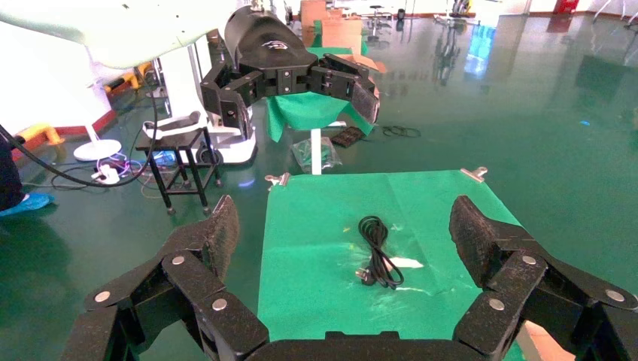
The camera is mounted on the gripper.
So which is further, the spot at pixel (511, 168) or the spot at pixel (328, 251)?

spot at pixel (511, 168)

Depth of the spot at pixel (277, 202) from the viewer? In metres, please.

0.85

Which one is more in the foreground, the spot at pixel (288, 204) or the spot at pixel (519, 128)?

spot at pixel (288, 204)

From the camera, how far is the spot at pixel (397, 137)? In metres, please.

2.95

